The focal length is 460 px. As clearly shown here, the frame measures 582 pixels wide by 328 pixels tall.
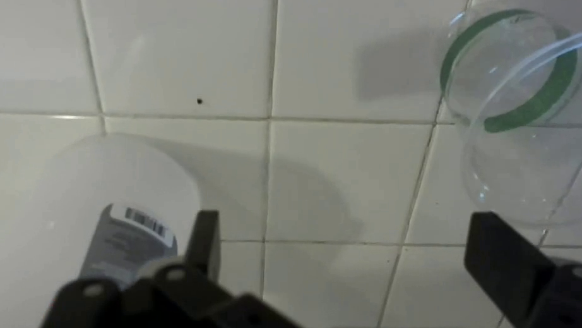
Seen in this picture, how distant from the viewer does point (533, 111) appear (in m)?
0.308

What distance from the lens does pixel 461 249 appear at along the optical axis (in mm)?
387

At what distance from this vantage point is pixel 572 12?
282 mm

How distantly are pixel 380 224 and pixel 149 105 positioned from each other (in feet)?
0.647

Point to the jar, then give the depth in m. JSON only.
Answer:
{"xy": [37, 256], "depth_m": 0.217}

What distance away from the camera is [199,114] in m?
0.306

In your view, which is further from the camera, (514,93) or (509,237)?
(514,93)

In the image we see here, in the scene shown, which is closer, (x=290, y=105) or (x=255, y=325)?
(x=255, y=325)

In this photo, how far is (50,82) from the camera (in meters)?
0.288

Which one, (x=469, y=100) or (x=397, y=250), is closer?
(x=469, y=100)

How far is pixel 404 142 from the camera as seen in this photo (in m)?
0.327

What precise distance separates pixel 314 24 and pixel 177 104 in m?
0.102

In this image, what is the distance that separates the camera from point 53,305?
0.323 ft

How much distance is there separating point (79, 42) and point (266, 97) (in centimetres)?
11.9

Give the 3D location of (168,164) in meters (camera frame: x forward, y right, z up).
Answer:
(0.314, -0.085, 0.000)

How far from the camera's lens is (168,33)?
27.5 cm

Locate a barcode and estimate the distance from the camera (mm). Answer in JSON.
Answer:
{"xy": [145, 224], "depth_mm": 251}

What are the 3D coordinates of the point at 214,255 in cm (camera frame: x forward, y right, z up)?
(13.5, -2.3, -2.7)

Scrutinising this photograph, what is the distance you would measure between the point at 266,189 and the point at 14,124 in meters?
0.180
